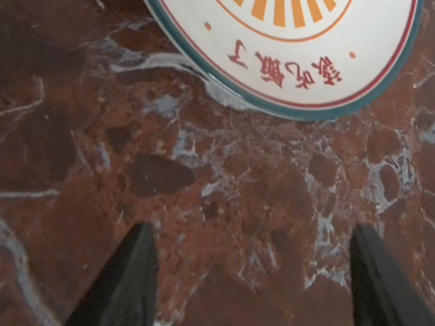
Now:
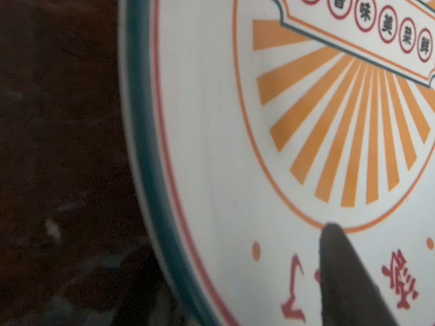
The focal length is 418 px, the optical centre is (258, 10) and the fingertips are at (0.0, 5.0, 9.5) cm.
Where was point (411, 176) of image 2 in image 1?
[332, 15]
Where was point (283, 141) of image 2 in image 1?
out of view
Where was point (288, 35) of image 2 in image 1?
out of view
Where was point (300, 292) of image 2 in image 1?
[243, 56]
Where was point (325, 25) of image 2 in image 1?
out of view
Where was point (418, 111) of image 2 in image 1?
out of view
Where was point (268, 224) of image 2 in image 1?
[215, 17]
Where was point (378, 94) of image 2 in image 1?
out of view
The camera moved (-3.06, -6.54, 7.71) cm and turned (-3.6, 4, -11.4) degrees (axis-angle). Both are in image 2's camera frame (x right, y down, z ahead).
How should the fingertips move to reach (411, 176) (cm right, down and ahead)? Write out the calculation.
Same point in image 1: (332, 15)
Lens distortion: small
With the camera's turn undone = (332, 15) rotated by (3.6, -4, 11.4) degrees = (303, 0)
Disparity in y = 0 - 176 = -176 px
Pixels from centre = 0 - 10 = -10 px
Depth = (focal length * move down - pixels from centre * move ahead) / disparity = (418 * (-6.54) - (-10) * 7.71) / (-176) = (-2733.72 - (-77.1)) / (-176) = -2656.62 / (-176) = 15.1 cm
Right of the camera ≈ 5.5 cm
Down from the camera ≈ 5.6 cm
From the fingertips = (right, down, depth) - fingertips = (5.5, 5.6, 15.1) - (0.0, 5.0, 9.5) = (5.5, 0.6, 5.6) cm
Between the fingers? no
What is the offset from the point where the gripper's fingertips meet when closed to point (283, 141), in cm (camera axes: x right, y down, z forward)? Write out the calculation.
Same point in image 1: out of view, so can't triangulate
Estimated depth ≈ 10.9 cm
Right of the camera ≈ 0.6 cm
Down from the camera ≈ 3.2 cm
From the fingertips = (right, down, depth) - fingertips = (0.6, 3.2, 10.9) - (0.0, 5.0, 9.5) = (0.6, -1.8, 1.4) cm
Between the fingers? no
